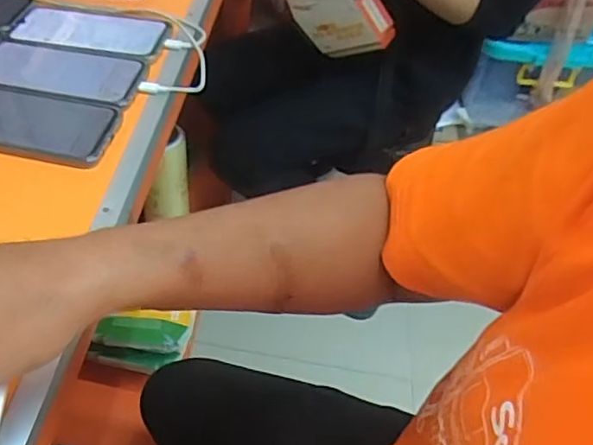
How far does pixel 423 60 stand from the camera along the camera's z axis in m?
1.134

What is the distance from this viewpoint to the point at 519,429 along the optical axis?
0.279 m

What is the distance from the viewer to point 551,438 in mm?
265

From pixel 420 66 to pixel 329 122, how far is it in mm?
184

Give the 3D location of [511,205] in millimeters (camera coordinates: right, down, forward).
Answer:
(103, -8, 318)

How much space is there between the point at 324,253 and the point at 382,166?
885mm

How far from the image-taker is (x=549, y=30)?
66.66 inches

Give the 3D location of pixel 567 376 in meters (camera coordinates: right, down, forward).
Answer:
(0.108, 0.064, 0.266)

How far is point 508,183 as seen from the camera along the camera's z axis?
322 millimetres

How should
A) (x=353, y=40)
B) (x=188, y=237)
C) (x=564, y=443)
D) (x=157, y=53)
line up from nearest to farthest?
(x=564, y=443), (x=188, y=237), (x=157, y=53), (x=353, y=40)

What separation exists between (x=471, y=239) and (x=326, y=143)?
2.854ft

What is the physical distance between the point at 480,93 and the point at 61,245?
173.0 cm

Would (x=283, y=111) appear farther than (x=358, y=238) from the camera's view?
Yes

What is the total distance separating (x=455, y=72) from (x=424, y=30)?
0.371 ft

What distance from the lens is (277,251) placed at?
339 millimetres

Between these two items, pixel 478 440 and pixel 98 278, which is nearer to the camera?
pixel 98 278

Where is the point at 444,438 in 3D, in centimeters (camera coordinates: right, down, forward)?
(8.3, 12.8, 36.4)

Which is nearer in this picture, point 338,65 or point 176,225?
point 176,225

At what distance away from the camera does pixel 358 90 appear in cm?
114.9

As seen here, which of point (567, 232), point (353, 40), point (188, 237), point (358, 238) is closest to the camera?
point (567, 232)

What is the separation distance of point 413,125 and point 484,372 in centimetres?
92.7

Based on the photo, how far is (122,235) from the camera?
0.298 m

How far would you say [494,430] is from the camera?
299 millimetres
